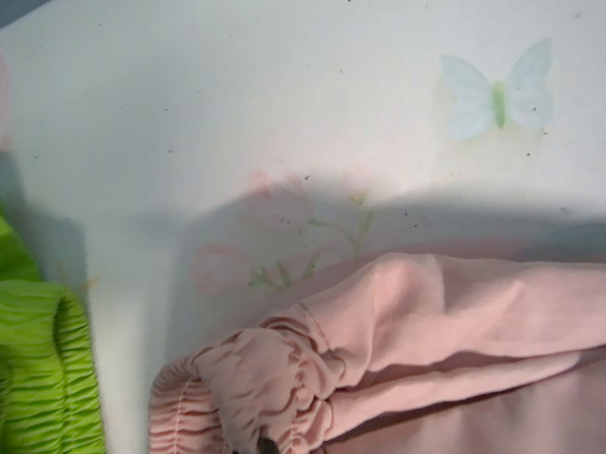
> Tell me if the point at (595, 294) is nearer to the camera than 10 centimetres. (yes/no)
no
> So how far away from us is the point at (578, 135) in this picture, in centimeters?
15.3 centimetres
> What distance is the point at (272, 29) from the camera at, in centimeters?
14.9 centimetres
